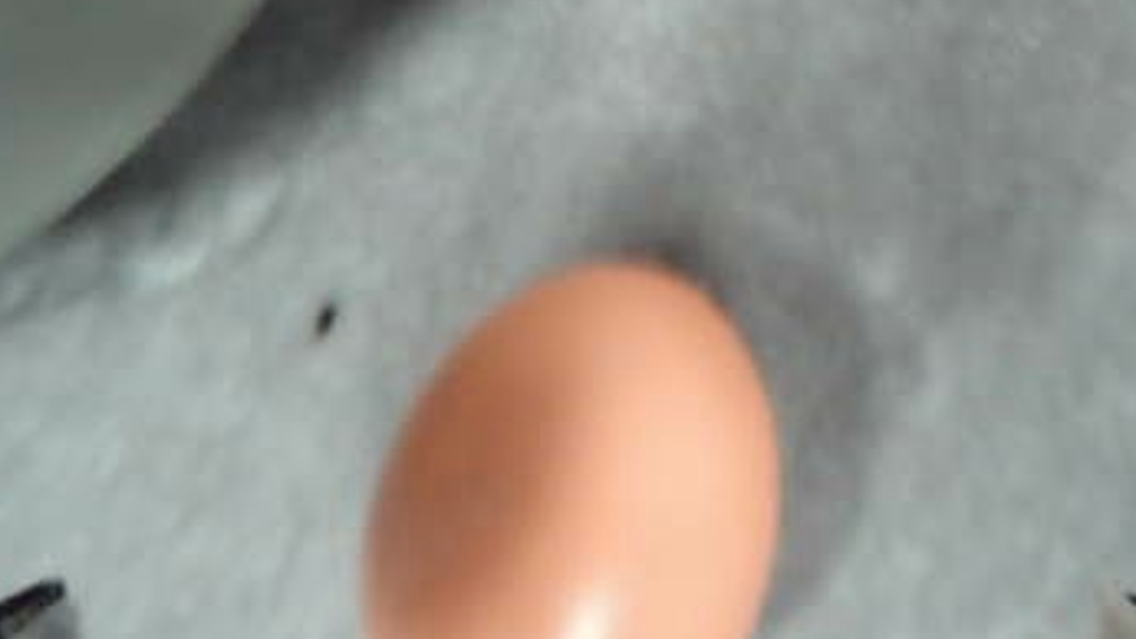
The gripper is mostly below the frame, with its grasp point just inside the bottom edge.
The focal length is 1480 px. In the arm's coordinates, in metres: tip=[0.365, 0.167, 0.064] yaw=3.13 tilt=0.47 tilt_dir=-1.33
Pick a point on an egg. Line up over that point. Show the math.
Egg: pixel (577, 538)
Going straight down, the gripper lands at: (632, 611)
Offset right in the picture ≈ -0.005 m
Offset up in the picture ≈ 0.007 m
Picture right, in the arm's axes = (cos(yaw), sin(yaw)) = (cos(3.13), sin(3.13)) = (-1.000, 0.012)
Picture up, in the arm's axes = (-sin(yaw), cos(yaw)) = (-0.012, -1.000)
Move = offset right × picture right + offset up × picture up = -0.005 × (-1.000, 0.012) + 0.007 × (-0.012, -1.000) = (0.005, -0.007) m
Target = tip + move = (0.365, 0.167) + (0.005, -0.007) = (0.370, 0.160) m
Length of the move = √(0.005² + (-0.007)²) = 0.009 m
Lined up before the move (within 0.02 m)? 0.009 < 0.02, so yes
